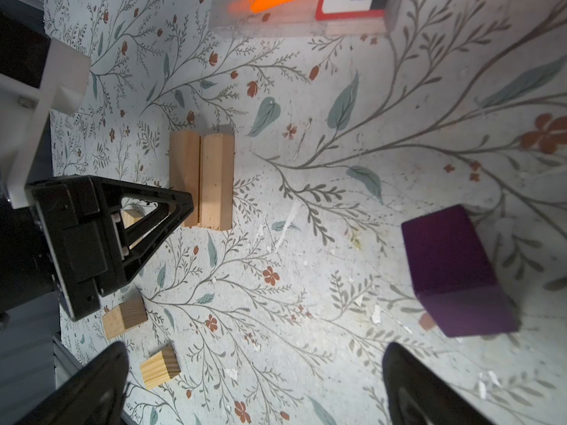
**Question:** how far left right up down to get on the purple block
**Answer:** 8.5 cm right and 1.7 cm up

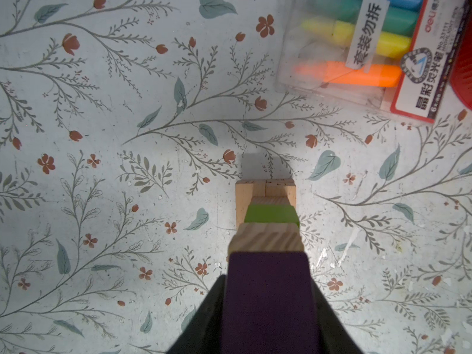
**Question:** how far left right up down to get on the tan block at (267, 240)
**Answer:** 0.2 cm right and 2.8 cm up

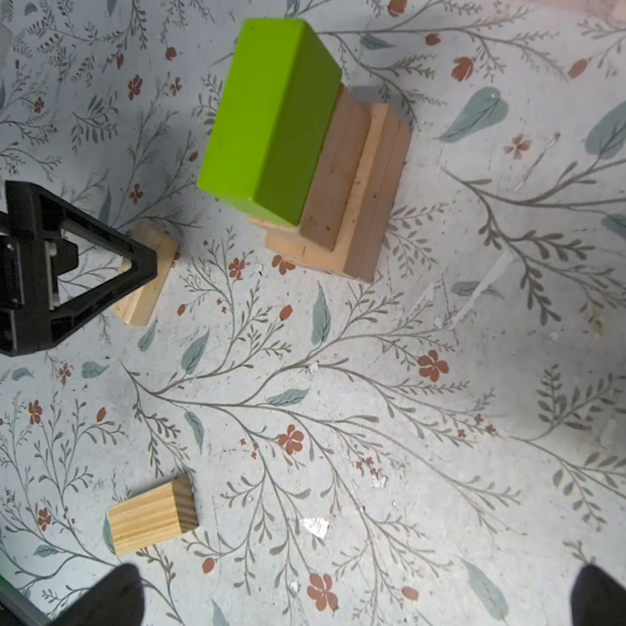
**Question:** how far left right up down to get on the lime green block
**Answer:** 2.9 cm left and 8.6 cm up

